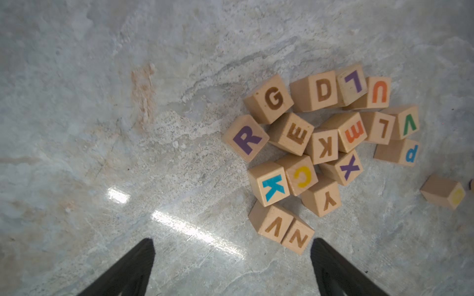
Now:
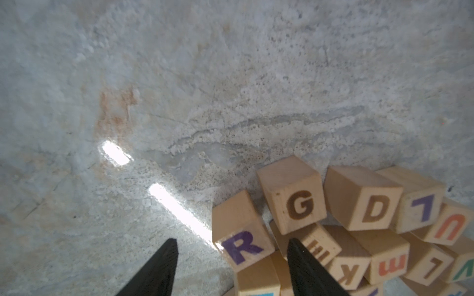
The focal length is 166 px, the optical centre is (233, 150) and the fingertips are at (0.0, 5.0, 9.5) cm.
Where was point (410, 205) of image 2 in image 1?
[345, 81]
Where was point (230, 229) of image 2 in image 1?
[236, 130]
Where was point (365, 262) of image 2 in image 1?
[335, 133]
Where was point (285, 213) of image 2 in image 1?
[266, 107]
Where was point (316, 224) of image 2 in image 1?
[290, 112]
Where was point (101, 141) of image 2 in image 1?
[136, 105]
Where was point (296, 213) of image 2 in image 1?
[273, 105]
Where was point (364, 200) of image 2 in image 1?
[312, 85]
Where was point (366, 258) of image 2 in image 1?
[334, 130]
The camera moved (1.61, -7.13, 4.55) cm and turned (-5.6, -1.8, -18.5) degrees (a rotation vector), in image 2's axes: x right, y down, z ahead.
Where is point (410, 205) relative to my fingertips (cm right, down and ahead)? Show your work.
In image 1: (345, 81)
Lens distortion: small, but non-square pixels can throw off triangulation
Estimated depth ~ 10.5 cm
Right of the camera ~ 11.3 cm
Down from the camera ~ 3.2 cm
Offset = (right, down, depth) - fingertips = (11.3, 3.2, 10.5) - (0.0, 5.0, 9.5) = (11.3, -1.8, 1.0) cm
Would the fingertips close on that exact spot? no
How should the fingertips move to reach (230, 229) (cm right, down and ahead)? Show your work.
In image 1: (236, 130)
Lens distortion: small
Without the rotation = (236, 130) rotated by (5.6, 1.8, 18.5) degrees = (250, 116)
Shift in y = 116 - 229 = -113 px
Pixels from centre = 116 - 150 = -34 px
Depth = (focal length * move down - pixels from centre * move ahead) / shift = (166 * (-7.13) - (-34) * 4.55) / (-113) = (-1183.58 - (-154.7)) / (-113) = -1028.88 / (-113) = 9.1 cm
Right of the camera ~ -0.2 cm
Down from the camera ~ 4.0 cm
Offset = (right, down, depth) - fingertips = (-0.2, 4.0, 9.1) - (0.0, 5.0, 9.5) = (-0.2, -1.0, -0.4) cm
Would the fingertips close on that exact spot? maybe
